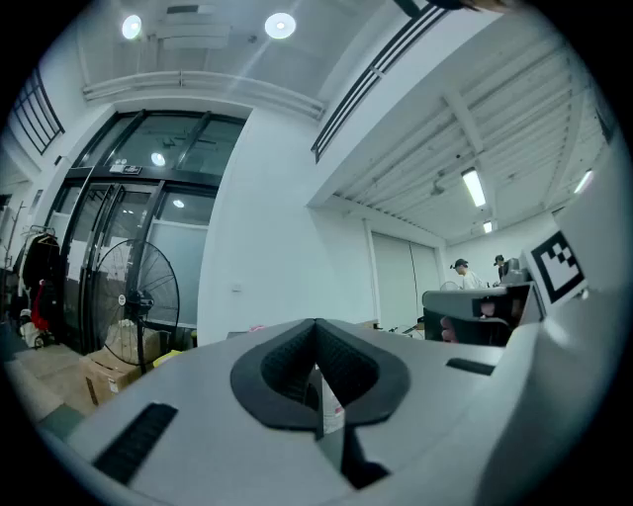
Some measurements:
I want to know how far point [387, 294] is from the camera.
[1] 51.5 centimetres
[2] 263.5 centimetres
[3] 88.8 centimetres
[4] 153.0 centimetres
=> 2
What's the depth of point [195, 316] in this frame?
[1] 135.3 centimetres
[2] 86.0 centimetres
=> 1
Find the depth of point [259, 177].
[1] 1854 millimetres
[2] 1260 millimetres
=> 1
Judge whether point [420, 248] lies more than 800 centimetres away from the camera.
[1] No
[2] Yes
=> 1
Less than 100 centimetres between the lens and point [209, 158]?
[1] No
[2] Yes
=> 1
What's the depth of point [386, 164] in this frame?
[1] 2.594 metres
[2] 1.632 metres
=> 2
